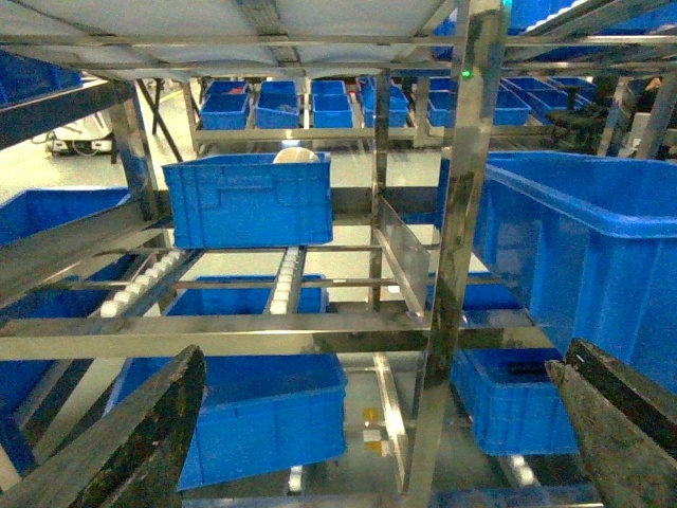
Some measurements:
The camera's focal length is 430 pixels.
**Question:** From the camera, how far is point (x=323, y=22)?
**Answer:** 0.528 metres

**Question:** What's the z-distance of point (x=377, y=96) from the camera?
**Answer:** 1.053 metres

**Question:** Please report the distance between the lens and point (x=494, y=251).
**Answer:** 0.676 metres

**Question:** Quick one: depth of point (x=61, y=271)?
**Answer:** 0.779 metres

**Question:** What's the distance from my viewpoint to point (x=564, y=306)?
**Answer:** 0.441 metres

**Question:** Where along the depth axis is point (x=567, y=368), counting from the camera?
**Answer:** 0.101 metres

